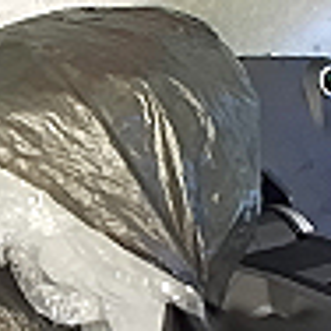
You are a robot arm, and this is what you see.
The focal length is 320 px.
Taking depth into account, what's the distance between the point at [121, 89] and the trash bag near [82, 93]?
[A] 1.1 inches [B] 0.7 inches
[B]
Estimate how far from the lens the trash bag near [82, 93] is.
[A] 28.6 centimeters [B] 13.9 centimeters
[B]
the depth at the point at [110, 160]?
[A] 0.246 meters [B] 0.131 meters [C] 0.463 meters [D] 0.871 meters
[B]
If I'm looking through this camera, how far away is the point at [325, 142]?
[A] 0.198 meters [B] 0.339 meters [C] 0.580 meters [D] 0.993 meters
[C]
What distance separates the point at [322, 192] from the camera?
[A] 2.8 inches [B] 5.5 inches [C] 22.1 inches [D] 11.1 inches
[C]
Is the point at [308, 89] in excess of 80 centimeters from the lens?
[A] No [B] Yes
[A]
